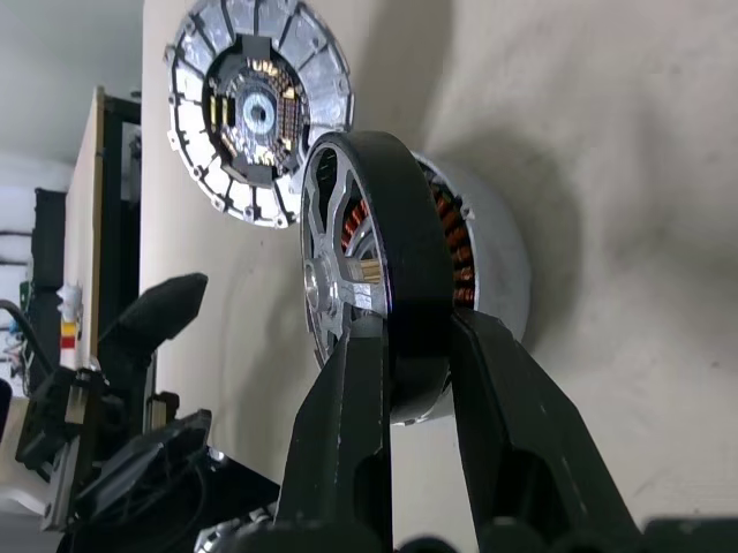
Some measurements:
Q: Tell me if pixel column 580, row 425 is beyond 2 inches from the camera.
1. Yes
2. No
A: 1.
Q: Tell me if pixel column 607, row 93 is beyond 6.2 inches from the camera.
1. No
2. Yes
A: 1.
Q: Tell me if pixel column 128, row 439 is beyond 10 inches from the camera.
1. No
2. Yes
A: 1.
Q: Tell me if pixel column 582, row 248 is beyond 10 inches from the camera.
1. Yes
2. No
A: 2.
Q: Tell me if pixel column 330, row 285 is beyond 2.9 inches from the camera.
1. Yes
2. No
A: 1.
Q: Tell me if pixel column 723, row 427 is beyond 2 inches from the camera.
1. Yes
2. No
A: 1.
